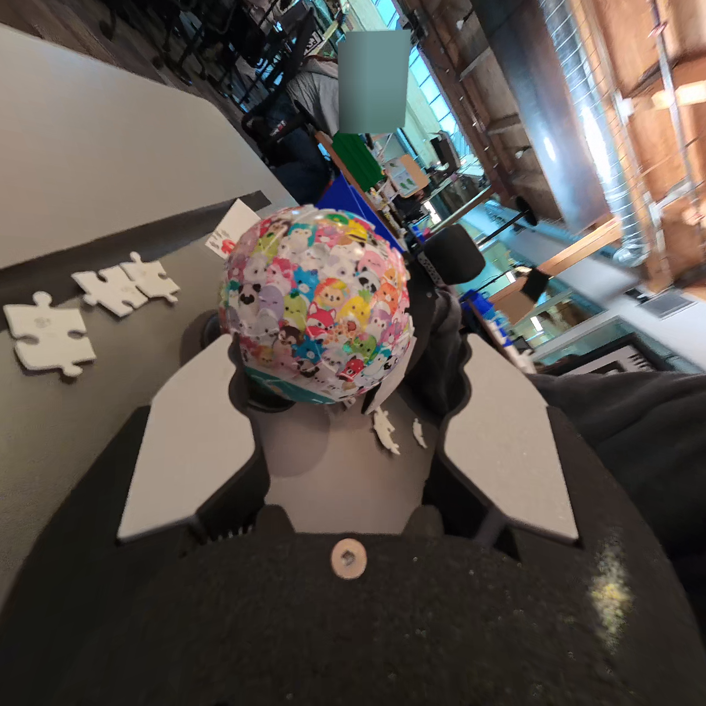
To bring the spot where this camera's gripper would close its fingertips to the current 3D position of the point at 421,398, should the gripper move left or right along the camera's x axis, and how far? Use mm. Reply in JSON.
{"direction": "right", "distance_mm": 114}

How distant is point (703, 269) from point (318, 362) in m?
5.83

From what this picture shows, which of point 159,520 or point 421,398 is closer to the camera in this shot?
point 159,520

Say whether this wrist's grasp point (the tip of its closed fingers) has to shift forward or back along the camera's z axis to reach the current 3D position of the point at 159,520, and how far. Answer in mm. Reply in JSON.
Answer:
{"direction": "back", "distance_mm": 85}

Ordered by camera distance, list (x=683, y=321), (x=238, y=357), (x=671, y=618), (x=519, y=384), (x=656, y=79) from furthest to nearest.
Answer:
(x=683, y=321) > (x=656, y=79) > (x=238, y=357) > (x=519, y=384) > (x=671, y=618)

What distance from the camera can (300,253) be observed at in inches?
5.53

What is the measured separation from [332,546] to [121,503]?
4.5 centimetres

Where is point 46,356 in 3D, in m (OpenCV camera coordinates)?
(-0.127, 0.002, 0.123)

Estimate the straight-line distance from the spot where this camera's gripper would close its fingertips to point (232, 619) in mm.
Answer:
113

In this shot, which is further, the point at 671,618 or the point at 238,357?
the point at 238,357

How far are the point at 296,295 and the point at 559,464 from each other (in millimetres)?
115

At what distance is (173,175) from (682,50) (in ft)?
15.17

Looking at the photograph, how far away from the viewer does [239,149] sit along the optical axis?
480 millimetres

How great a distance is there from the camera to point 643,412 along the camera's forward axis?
380 mm

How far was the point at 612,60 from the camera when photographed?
292.2 centimetres

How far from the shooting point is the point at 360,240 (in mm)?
152

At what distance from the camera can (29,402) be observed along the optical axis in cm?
11.4

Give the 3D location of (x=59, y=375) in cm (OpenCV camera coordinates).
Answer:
(-12.5, 1.0, 12.6)

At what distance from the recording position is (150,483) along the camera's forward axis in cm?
6.4

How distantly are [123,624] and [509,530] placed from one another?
0.214ft

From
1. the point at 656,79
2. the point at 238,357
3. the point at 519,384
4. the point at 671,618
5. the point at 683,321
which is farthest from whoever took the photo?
the point at 683,321

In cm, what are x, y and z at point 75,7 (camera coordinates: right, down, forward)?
(-157.2, -195.5, 167.6)

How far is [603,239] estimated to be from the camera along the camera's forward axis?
3724 millimetres

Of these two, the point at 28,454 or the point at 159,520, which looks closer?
the point at 159,520

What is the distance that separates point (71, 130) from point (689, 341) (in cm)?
517.2

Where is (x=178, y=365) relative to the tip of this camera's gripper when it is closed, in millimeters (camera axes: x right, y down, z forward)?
(-101, 17, 31)

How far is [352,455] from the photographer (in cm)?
26.5
